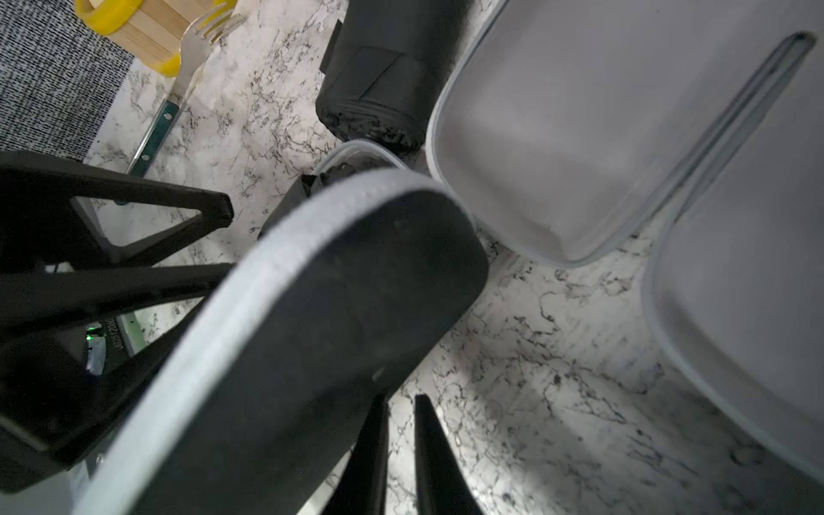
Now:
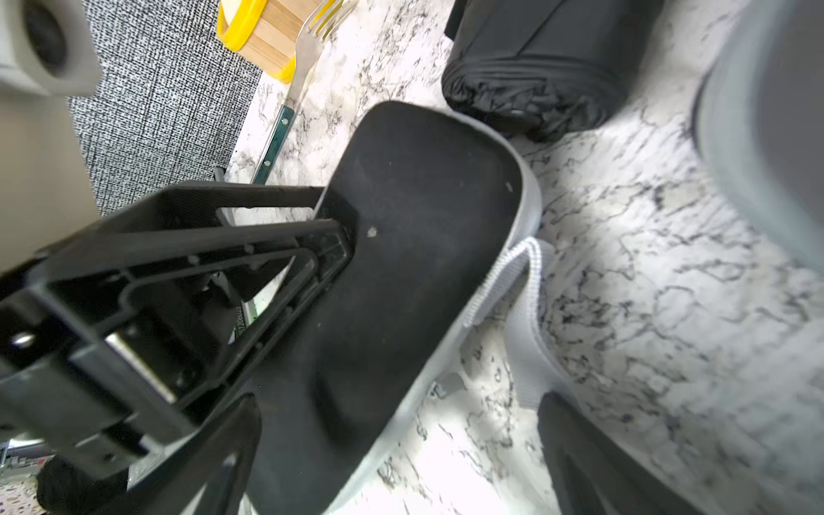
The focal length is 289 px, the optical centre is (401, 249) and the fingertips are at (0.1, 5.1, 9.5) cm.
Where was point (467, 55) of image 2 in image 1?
[329, 92]
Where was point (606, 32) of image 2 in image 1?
[410, 96]
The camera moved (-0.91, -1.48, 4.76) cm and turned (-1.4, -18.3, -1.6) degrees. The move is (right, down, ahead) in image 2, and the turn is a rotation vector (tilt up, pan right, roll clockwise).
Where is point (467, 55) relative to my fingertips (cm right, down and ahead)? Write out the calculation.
In image 1: (329, 92)
Lens distortion: small
With the camera's turn undone = (329, 92) rotated by (1.4, 18.3, 1.6) degrees = (427, 86)
Shift in x = 427 − 467 = -40 px
Pixels from centre = 427 − 401 = 26 px
Depth = (focal length × move right − pixels from centre × move ahead) ÷ shift = (289 × (-0.91) − 26 × 4.76) ÷ (-40) = (-262.99 − 123.76) ÷ (-40) = -386.75 ÷ (-40) = 9.7 cm
Right of the camera ≈ 2.2 cm
Down from the camera ≈ -6.1 cm
Offset = (right, down, depth) − fingertips = (2.2, -6.1, 9.7) − (0.1, 5.1, 9.5) = (2.1, -11.2, 0.2) cm
Between the fingers? no
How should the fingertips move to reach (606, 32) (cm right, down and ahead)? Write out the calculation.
In image 1: (410, 96)
Lens distortion: small
With the camera's turn undone = (410, 96) rotated by (1.4, 18.3, 1.6) degrees = (512, 78)
Shift in x = 512 − 606 = -94 px
Pixels from centre = 512 − 401 = 111 px
Depth = (focal length × move right − pixels from centre × move ahead) ÷ shift = (289 × (-0.91) − 111 × 4.76) ÷ (-94) = (-262.99 − 528.36) ÷ (-94) = -791.35 ÷ (-94) = 8.4 cm
Right of the camera ≈ 6.0 cm
Down from the camera ≈ -5.9 cm
Offset = (right, down, depth) − fingertips = (6.0, -5.9, 8.4) − (0.1, 5.1, 9.5) = (5.9, -11.0, -1.1) cm
Between the fingers? no
